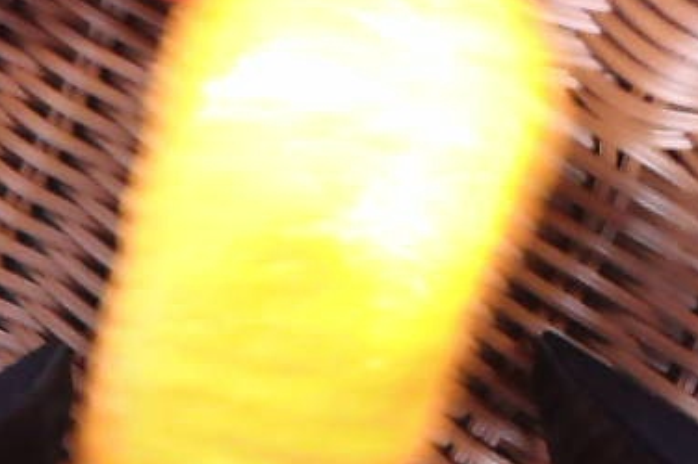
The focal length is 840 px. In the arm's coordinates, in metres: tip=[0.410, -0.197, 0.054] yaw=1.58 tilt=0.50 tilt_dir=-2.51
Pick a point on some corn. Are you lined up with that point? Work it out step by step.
Corn: pixel (318, 270)
Where the gripper would land: (312, 359)
Error right in the image ≈ 0.011 m
Error up in the image ≈ 0.016 m
Image right, in the arm's axes = (cos(yaw), sin(yaw)) = (cos(1.58), sin(1.58)) = (-0.009, 1.000)
Image up, in the arm's axes = (-sin(yaw), cos(yaw)) = (-1.000, -0.009)
Move = error right * image right + error up * image up = 0.011 * (-0.009, 1.000) + 0.016 * (-1.000, -0.009) = (-0.016, 0.011) m
Goal = tip + move = (0.410, -0.197) + (-0.016, 0.011) = (0.394, -0.186) m
Distance to move = sqrt((-0.016)^2 + 0.011^2) = 0.019 m
Lined up (within 0.02 m)? 0.019 < 0.02, so yes
